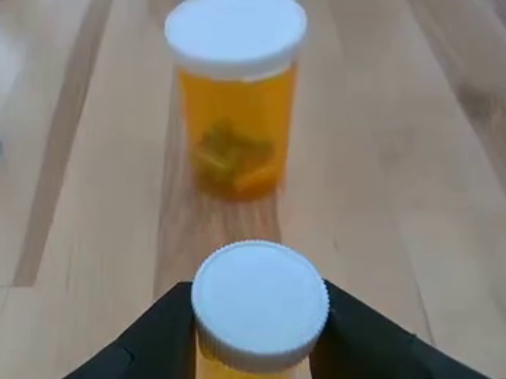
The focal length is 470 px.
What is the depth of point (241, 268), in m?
0.091
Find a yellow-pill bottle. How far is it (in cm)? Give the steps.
Pixel: (261, 302)
Edges: (200, 349), (312, 344)
Apparent span = sqrt((312 - 200)^2 + (349 - 344)^2) = 112 px
True span ≈ 2.1 cm
Distance from the camera = focal length * true span / apparent span = 470 * 2.1 / 112 = 8.8 cm
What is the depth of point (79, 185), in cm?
20.2
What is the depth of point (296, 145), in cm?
20.8
